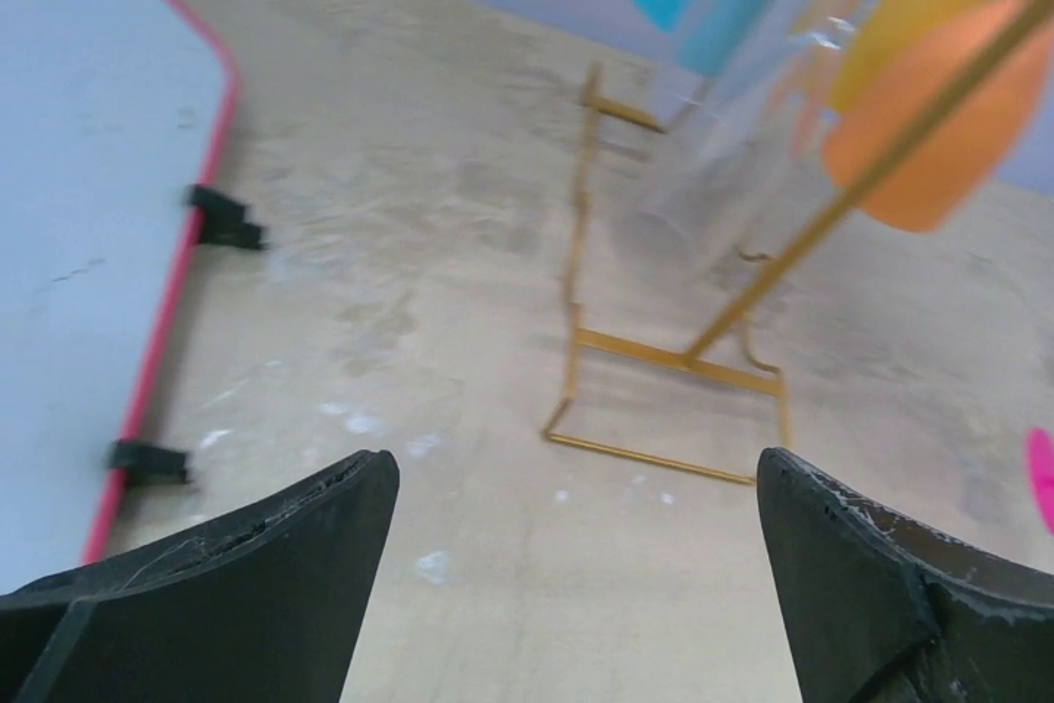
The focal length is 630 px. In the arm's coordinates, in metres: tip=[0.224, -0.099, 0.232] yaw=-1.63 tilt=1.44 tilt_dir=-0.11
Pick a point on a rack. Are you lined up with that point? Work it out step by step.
Rack: at (665, 363)
Where the gripper would land, going straight down: (436, 634)
Offset right in the image ≈ 0.115 m
Offset up in the image ≈ 0.160 m
Image right, in the arm's axes = (cos(yaw), sin(yaw)) = (cos(-1.63), sin(-1.63)) = (-0.059, -0.998)
Image up, in the arm's axes = (-sin(yaw), cos(yaw)) = (0.998, -0.059)
Move = offset right · image right + offset up · image up = 0.115 · (-0.059, -0.998) + 0.160 · (0.998, -0.059) = (0.153, -0.124) m
Goal = tip + move = (0.224, -0.099) + (0.153, -0.124) = (0.377, -0.223) m
Distance to move = √(0.153² + (-0.124)²) = 0.197 m
Lined up (within 0.02 m)? 0.197 ≥ 0.02, so no
